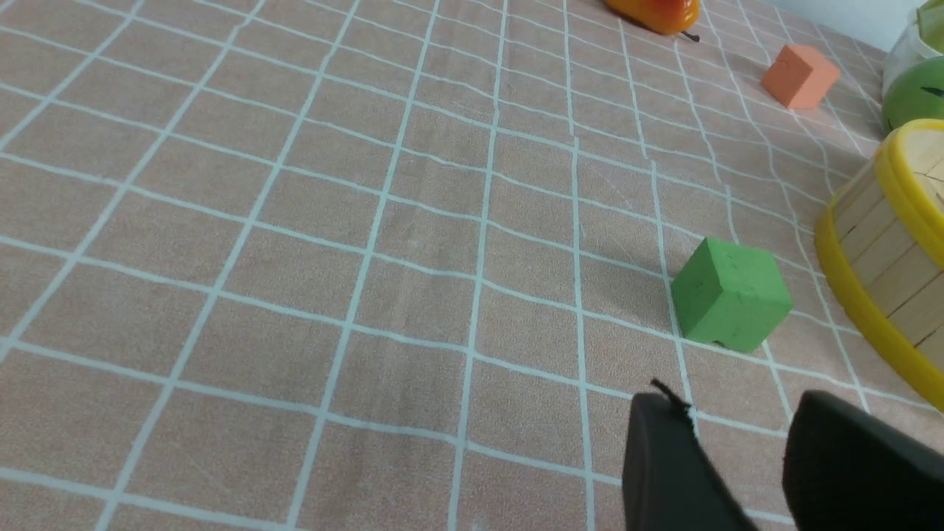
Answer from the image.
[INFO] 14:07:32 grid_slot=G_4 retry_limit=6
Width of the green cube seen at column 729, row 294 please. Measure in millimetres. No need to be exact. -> About 52 mm
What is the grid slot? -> G_4
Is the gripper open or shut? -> The gripper's fingers are apart, so it is open.
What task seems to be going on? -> The gripper seems to be moving in to pick up a small block.
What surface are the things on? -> A brownish cloth with a pale grid pattern
